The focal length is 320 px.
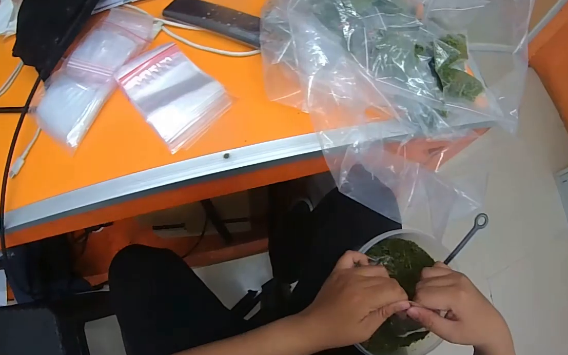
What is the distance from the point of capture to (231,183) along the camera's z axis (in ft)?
1.035

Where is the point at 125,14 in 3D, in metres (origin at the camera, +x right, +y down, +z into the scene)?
(-0.193, -0.199, 0.308)

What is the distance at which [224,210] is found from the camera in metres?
0.741

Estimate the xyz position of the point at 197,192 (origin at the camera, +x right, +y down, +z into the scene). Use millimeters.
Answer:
(-88, 14, 309)

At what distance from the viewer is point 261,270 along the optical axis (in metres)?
1.206

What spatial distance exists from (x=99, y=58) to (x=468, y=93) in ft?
1.276

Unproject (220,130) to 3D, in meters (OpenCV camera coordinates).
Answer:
(-0.058, -0.043, 0.281)

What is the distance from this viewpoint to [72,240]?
0.854 meters

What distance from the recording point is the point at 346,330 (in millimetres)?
285

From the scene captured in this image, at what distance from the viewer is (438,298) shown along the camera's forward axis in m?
0.268

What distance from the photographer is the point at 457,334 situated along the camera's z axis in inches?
9.87

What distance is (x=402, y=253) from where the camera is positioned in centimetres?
42.0

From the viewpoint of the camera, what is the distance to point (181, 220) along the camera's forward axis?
0.730 meters

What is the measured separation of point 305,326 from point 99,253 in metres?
0.847
